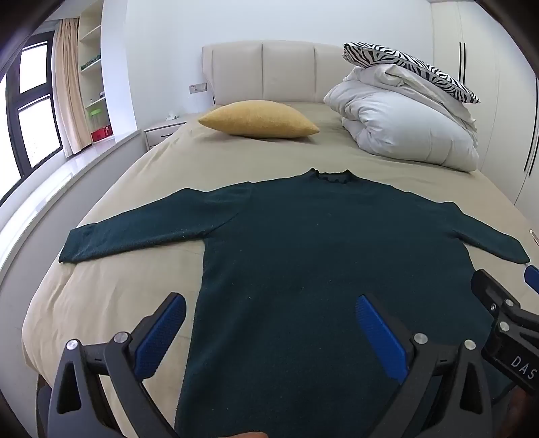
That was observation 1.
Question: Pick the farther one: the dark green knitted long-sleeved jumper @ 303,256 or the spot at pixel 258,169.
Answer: The spot at pixel 258,169

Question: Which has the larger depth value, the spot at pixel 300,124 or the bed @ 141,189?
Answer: The spot at pixel 300,124

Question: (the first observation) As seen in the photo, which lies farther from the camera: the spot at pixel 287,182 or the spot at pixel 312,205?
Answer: The spot at pixel 287,182

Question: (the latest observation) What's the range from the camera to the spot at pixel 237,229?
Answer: 31cm

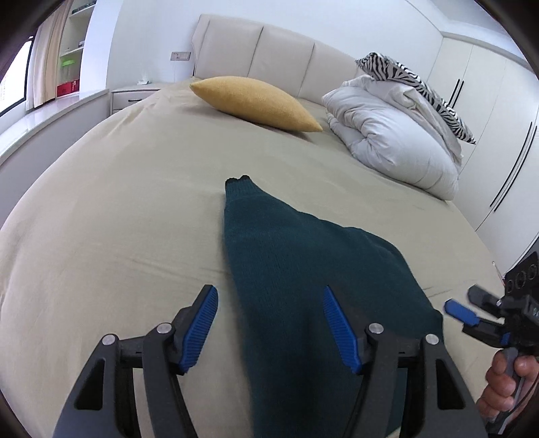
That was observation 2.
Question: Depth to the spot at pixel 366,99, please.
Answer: 57cm

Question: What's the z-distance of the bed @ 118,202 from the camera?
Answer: 19cm

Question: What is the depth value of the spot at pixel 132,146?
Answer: 28cm

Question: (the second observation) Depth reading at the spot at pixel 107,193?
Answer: 19cm

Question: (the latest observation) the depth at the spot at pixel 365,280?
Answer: 20cm

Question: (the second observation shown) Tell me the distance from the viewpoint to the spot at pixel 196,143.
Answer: 34cm

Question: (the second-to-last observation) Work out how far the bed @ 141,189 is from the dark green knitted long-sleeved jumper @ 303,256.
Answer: 41cm

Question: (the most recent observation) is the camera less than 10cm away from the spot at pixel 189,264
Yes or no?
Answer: No

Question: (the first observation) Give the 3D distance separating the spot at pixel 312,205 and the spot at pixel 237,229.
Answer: 14cm

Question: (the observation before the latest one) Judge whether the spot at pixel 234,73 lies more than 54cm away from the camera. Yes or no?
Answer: Yes

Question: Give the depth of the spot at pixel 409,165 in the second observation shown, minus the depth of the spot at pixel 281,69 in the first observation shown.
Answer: -72cm

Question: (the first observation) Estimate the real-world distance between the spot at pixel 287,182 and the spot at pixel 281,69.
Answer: 143cm

